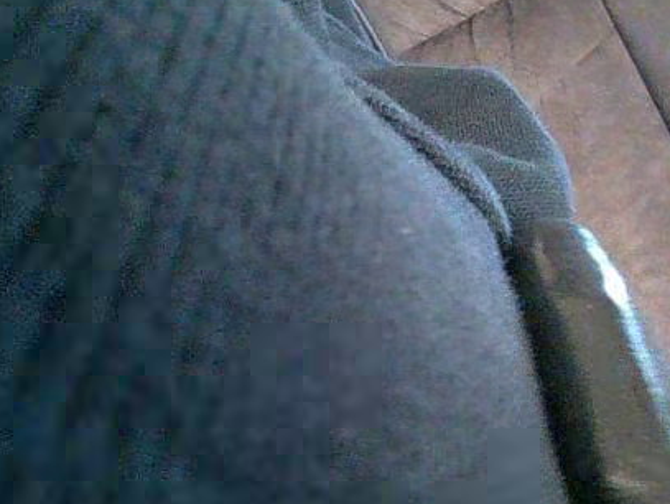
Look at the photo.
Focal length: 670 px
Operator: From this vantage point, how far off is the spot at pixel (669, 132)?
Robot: In this image, the depth of the spot at pixel (669, 132) is roughly 30.8 in.
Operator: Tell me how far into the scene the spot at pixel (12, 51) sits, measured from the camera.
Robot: The spot at pixel (12, 51) lies at roughly 2.1 in from the camera.
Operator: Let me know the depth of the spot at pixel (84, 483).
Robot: The camera sees the spot at pixel (84, 483) at a depth of 1.9 in.
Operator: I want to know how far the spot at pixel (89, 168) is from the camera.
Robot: From the viewpoint of this photo, the spot at pixel (89, 168) is 2.0 in away.
